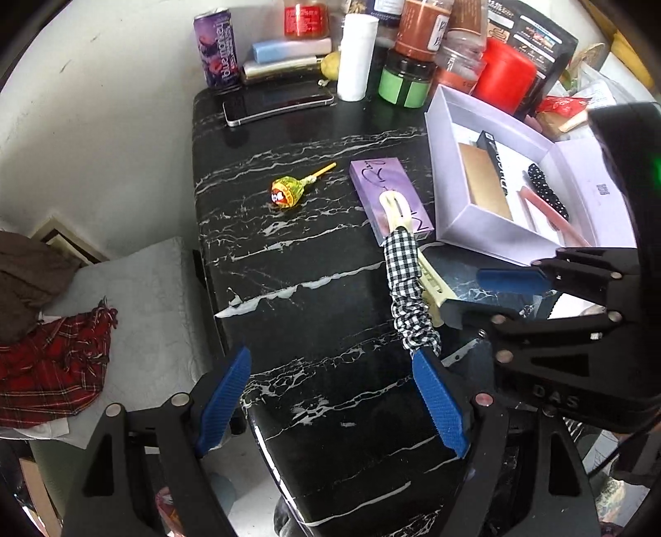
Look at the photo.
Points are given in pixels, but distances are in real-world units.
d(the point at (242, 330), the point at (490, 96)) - 465 millimetres.
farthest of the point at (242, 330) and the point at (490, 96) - The point at (490, 96).
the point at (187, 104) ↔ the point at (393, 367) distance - 503 millimetres.
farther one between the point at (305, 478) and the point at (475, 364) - The point at (475, 364).
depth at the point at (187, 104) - 317 millimetres.
